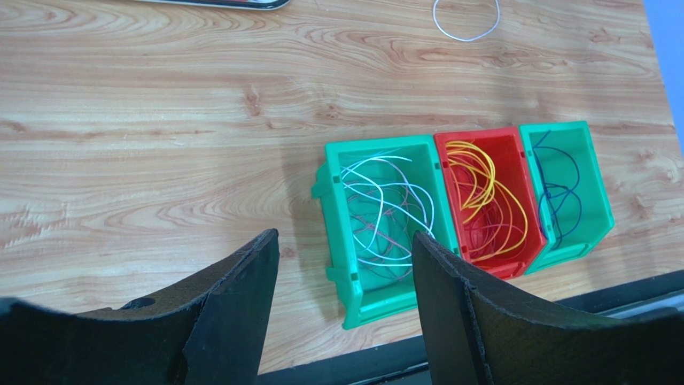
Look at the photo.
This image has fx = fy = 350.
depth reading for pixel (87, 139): 33 cm
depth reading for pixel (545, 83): 55 cm
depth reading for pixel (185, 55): 37 cm
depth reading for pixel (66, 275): 30 cm
